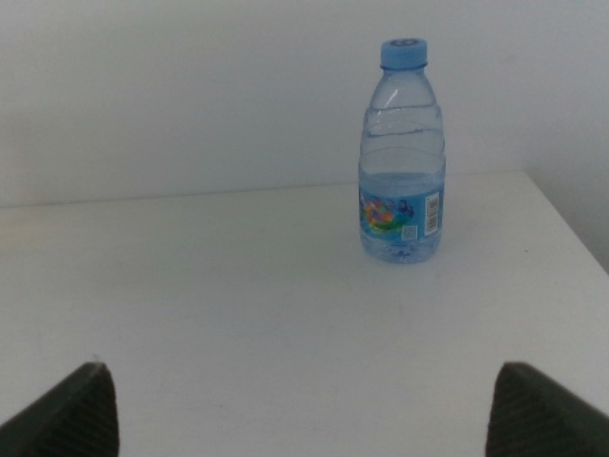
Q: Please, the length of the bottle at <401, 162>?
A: Roughly 6.5 in at its longest.
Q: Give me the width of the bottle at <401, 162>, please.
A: Somewhere near 2.4 in.
